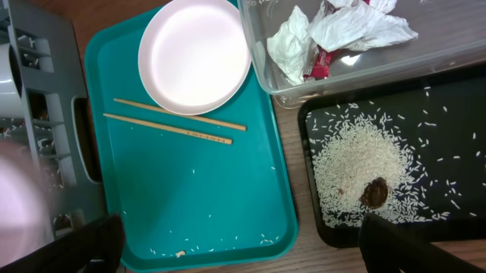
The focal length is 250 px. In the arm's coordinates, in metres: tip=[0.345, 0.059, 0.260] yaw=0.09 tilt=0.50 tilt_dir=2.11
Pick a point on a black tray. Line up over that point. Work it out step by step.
Black tray: at (458, 86)
Spot straight below the gripper: (283, 165)
Gap right in the picture ~ 0.212 m
Gap up in the picture ~ 0.103 m
Picture right, in the arm's axes = (cos(yaw), sin(yaw)) = (cos(0.09), sin(0.09)) = (0.996, 0.090)
Picture up, in the arm's axes = (-sin(yaw), cos(yaw)) = (-0.090, 0.996)
Move = gap right * picture right + gap up * picture up = 0.212 * (0.996, 0.090) + 0.103 * (-0.090, 0.996) = (0.202, 0.122) m
Target = tip + move = (0.345, 0.059) + (0.202, 0.122) = (0.547, 0.181) m
Distance to move = sqrt(0.202**2 + 0.122**2) = 0.236 m
Lined up before moving (within 0.02 m)? 0.236 >= 0.02, so no
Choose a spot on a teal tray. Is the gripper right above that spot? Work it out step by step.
Teal tray: at (198, 193)
Spot straight below the gripper: (283, 165)
Gap right in the picture ~ -0.132 m
Gap up in the picture ~ -0.050 m
Picture right, in the arm's axes = (cos(yaw), sin(yaw)) = (cos(0.09), sin(0.09)) = (0.996, 0.090)
Picture up, in the arm's axes = (-sin(yaw), cos(yaw)) = (-0.090, 0.996)
Move = gap right * picture right + gap up * picture up = -0.132 * (0.996, 0.090) + (-0.050) * (-0.090, 0.996) = (-0.127, -0.062) m
Target = tip + move = (0.345, 0.059) + (-0.127, -0.062) = (0.218, -0.003) m
Distance to move = sqrt((-0.127)**2 + (-0.062)**2) = 0.141 m
Lined up (within 0.02 m)? 0.141 >= 0.02, so no
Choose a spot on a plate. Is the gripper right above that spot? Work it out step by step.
Plate: at (194, 61)
Spot straight below the gripper: (283, 165)
Gap right in the picture ~ -0.141 m
Gap up in the picture ~ 0.159 m
Picture right, in the arm's axes = (cos(yaw), sin(yaw)) = (cos(0.09), sin(0.09)) = (0.996, 0.090)
Picture up, in the arm's axes = (-sin(yaw), cos(yaw)) = (-0.090, 0.996)
Move = gap right * picture right + gap up * picture up = -0.141 * (0.996, 0.090) + 0.159 * (-0.090, 0.996) = (-0.155, 0.146) m
Target = tip + move = (0.345, 0.059) + (-0.155, 0.146) = (0.190, 0.205) m
Distance to move = sqrt((-0.155)**2 + 0.146**2) = 0.213 m
Lined up (within 0.02 m)? 0.213 >= 0.02, so no
